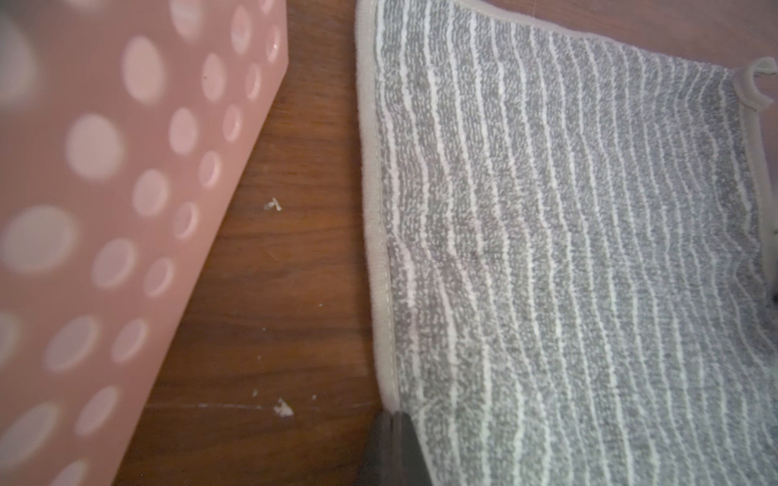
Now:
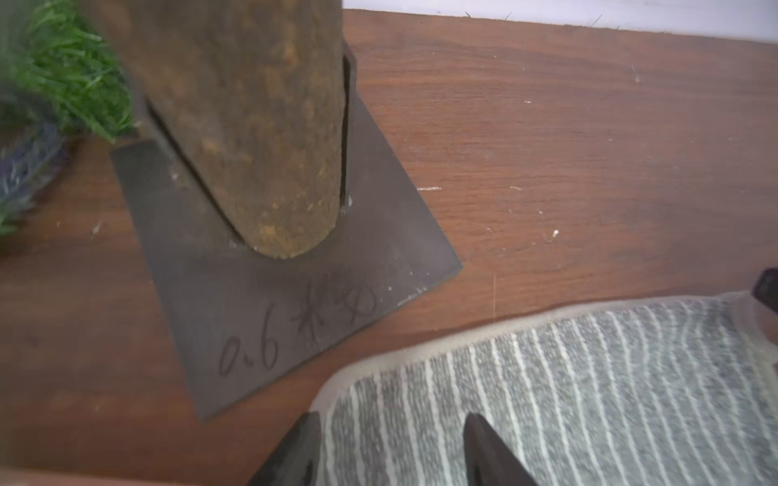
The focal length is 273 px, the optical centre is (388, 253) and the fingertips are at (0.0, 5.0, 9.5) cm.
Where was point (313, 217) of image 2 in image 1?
out of view
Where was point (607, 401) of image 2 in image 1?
[620, 109]
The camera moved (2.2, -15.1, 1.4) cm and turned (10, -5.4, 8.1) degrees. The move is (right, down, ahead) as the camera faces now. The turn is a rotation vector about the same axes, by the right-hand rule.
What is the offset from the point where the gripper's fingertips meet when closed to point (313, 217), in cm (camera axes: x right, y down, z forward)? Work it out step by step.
Match in image 1: out of view, so can't triangulate
Estimated depth ≈ 12.1 cm
Right of the camera = (x - centre x) · depth / focal length = (313 - 388) · 12.1 / 273 = -3.3 cm
Down from the camera = (y - centre y) · depth / focal length = (217 - 253) · 12.1 / 273 = -1.6 cm
From the fingertips = (right, down, depth) - fingertips = (-3.3, -1.6, 12.1) - (0.0, 5.0, 9.5) = (-3.3, -6.6, 2.6) cm
Is that point where the fingertips would close? no
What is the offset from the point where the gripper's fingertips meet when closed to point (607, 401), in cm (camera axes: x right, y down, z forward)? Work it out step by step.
Match in image 1: (620, 109)
Lens distortion: small
Without the rotation = (620, 109) rotated by (-10, 5.4, -8.1) degrees = (625, 124)
Parallax in y = 124 - 401 = -277 px
Pixels from centre = 124 - 253 = -129 px
Depth = (focal length · move down - pixels from centre · move ahead) / parallax = (273 · (-15.1) - (-129) · 1.4) / (-277) = (-4122.3 - (-180.6)) / (-277) = -3941.7 / (-277) = 14.2 cm
Right of the camera ≈ 11.4 cm
Down from the camera ≈ 7.2 cm
From the fingertips = (right, down, depth) - fingertips = (11.4, 7.2, 14.2) - (0.0, 5.0, 9.5) = (11.4, 2.2, 4.7) cm
Is that point where the fingertips would close? no
